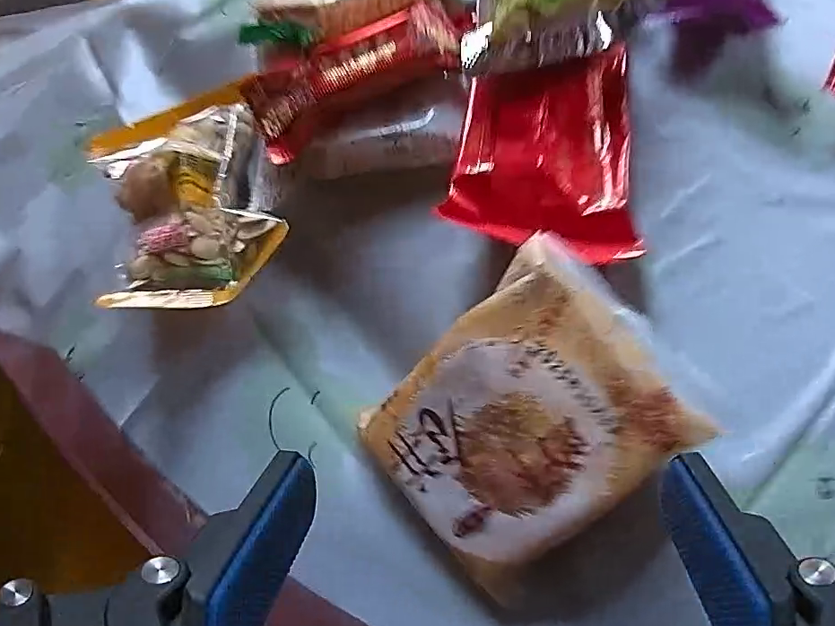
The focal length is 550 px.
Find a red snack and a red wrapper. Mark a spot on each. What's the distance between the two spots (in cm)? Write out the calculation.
Red snack: at (407, 46), depth ≈ 17.0 cm
Red wrapper: at (546, 139), depth ≈ 16.2 cm
Difference across the image ≈ 5.8 cm
Depth difference = 17.0 − 16.2 = 0.8 cm
Total distance = √(difference across the image² + depth difference²) = √(5.8² + 0.8²) = 5.9 cm
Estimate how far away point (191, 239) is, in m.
0.167
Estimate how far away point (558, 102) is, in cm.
16.5
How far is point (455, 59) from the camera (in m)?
0.173
